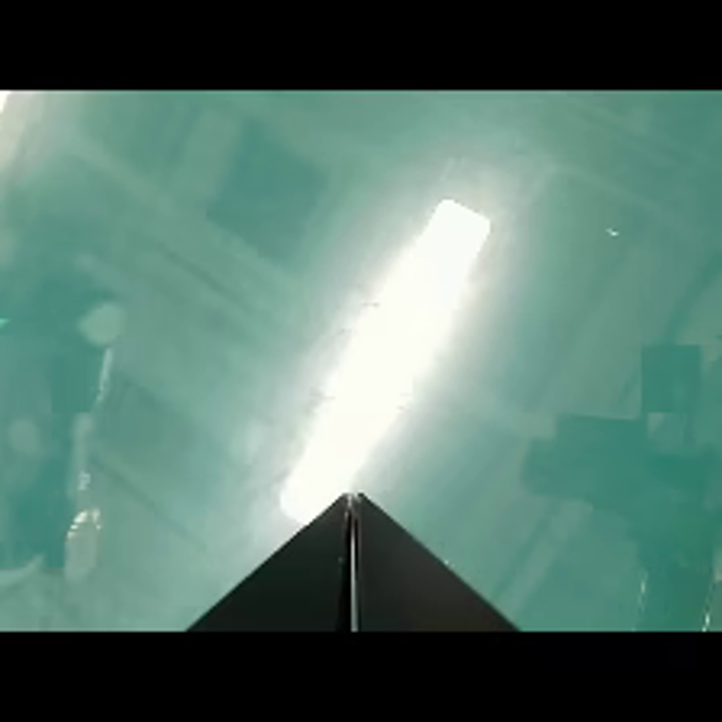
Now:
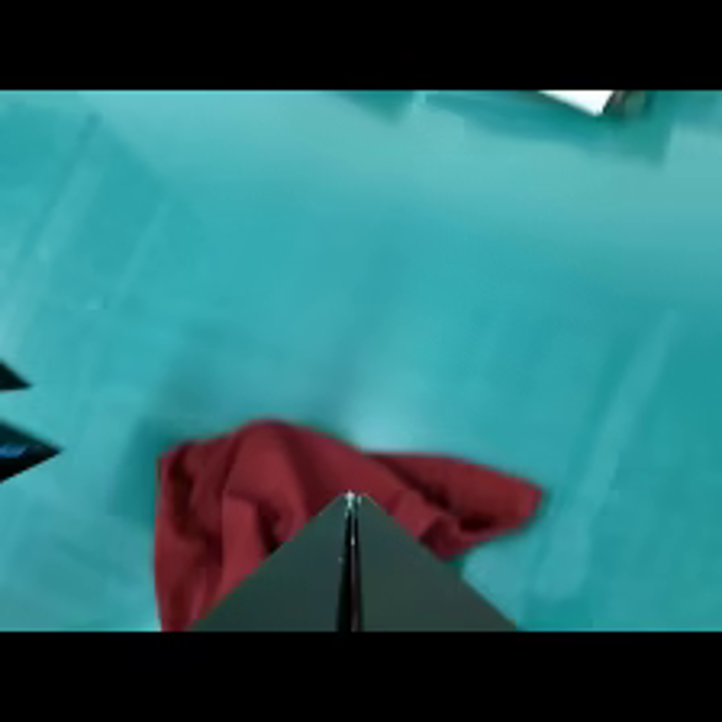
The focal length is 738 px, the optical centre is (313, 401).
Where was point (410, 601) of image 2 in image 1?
on the gripper
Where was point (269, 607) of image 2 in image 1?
on the gripper
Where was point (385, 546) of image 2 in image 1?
on the gripper
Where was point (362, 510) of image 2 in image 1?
on the gripper
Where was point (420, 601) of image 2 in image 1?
on the gripper
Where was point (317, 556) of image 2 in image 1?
on the gripper
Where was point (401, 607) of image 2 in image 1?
on the gripper
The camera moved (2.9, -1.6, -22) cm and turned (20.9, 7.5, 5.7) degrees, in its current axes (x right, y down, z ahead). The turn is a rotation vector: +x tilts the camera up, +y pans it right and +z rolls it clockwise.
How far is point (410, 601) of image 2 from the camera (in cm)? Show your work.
Same point in image 1: it moves with the camera, so can't triangulate
Estimated depth ≈ 11.3 cm
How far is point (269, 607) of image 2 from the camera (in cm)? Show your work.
Same point in image 1: it moves with the camera, so can't triangulate
Estimated depth ≈ 11.1 cm
